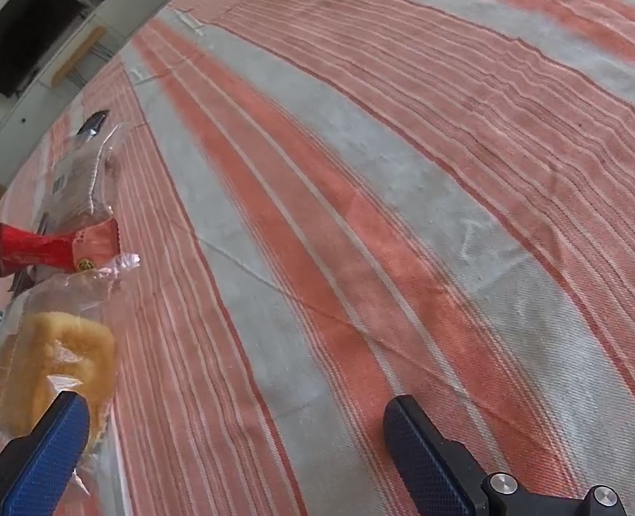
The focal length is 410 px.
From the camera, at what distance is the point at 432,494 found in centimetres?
8.0

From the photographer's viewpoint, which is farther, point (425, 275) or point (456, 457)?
point (425, 275)

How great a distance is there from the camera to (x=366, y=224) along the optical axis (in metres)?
0.16

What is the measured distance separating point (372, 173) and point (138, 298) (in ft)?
0.47

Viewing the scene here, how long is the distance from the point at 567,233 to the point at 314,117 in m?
0.14

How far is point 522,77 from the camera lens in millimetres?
154

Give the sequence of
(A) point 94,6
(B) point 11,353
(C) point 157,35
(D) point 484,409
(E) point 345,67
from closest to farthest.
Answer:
1. (D) point 484,409
2. (B) point 11,353
3. (E) point 345,67
4. (C) point 157,35
5. (A) point 94,6

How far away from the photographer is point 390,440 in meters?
0.11

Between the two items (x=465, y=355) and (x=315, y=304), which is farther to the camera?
(x=315, y=304)

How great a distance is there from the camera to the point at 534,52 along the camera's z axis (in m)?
0.16

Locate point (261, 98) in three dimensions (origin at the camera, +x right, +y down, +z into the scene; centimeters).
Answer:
(-3.2, -10.1, 24.2)

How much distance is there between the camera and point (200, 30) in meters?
0.36

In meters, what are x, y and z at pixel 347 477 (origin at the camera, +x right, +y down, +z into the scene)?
(0.013, 0.070, 0.119)

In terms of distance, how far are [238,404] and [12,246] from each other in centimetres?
20.8

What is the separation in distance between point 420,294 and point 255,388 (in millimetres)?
72

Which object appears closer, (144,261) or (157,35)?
(144,261)

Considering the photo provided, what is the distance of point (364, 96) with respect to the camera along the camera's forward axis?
0.20 meters

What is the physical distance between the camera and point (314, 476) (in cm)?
12.4

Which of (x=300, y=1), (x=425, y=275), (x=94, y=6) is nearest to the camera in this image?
(x=425, y=275)

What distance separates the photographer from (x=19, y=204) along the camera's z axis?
448mm

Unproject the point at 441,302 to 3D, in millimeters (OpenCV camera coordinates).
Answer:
(42, 14, 133)

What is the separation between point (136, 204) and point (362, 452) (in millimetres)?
222

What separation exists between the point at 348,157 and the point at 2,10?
298.5cm
